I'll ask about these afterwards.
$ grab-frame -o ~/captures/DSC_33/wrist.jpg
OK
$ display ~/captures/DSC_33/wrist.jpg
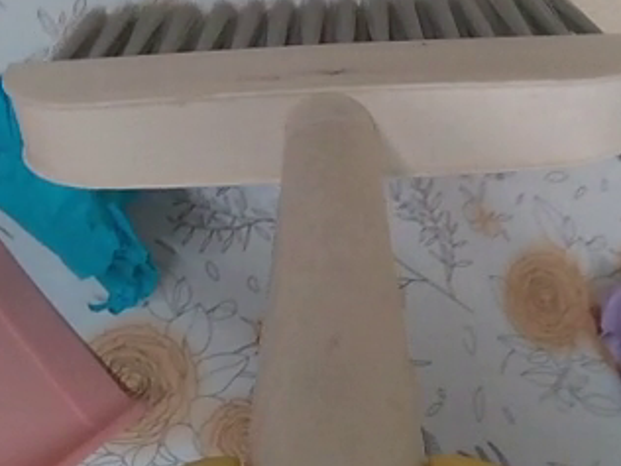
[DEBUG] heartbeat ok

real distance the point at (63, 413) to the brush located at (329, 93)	0.145 m.
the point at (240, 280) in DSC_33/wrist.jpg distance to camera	0.280 m.
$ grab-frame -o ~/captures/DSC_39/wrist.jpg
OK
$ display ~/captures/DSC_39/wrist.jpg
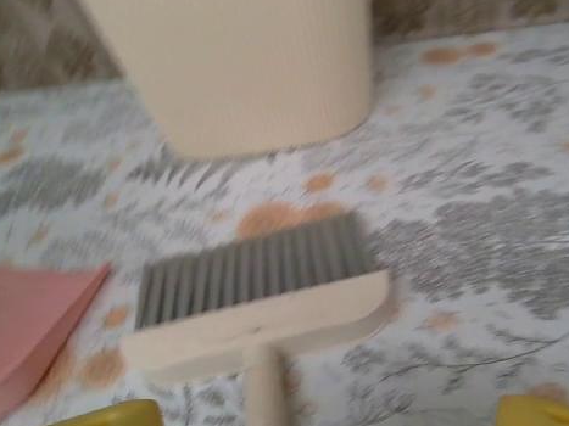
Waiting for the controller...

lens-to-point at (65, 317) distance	0.318 m.
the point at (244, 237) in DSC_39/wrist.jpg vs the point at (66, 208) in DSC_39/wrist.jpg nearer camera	The point at (244, 237) in DSC_39/wrist.jpg.
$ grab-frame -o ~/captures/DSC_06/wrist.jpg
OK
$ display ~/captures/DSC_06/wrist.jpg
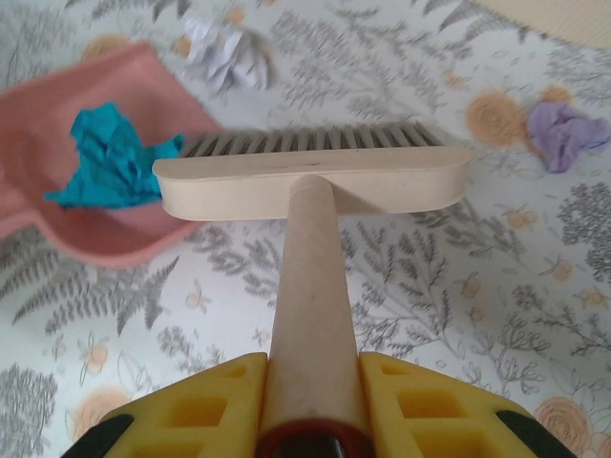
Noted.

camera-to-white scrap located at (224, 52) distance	0.279 m.
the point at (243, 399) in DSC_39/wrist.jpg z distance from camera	0.255 m.
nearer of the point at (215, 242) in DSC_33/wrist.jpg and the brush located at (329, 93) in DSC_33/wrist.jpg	The brush located at (329, 93) in DSC_33/wrist.jpg.
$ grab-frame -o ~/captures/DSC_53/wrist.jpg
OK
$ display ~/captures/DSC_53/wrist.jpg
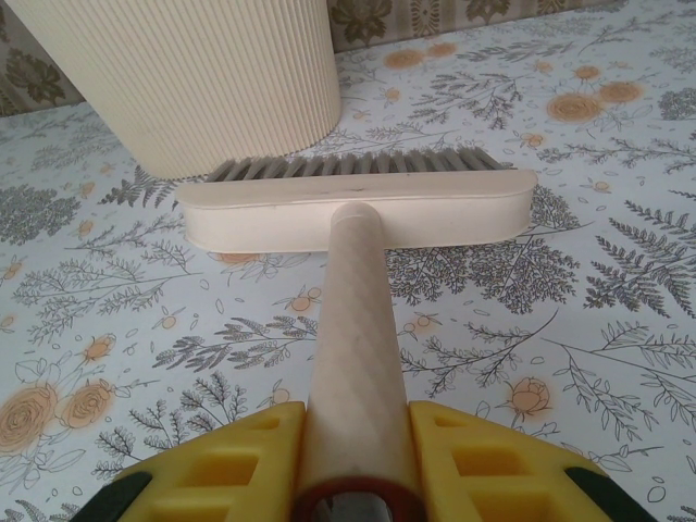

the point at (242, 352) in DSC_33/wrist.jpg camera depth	0.273 m.
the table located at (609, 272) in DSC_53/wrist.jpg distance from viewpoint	0.244 m.
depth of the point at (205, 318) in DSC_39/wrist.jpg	0.276 m.
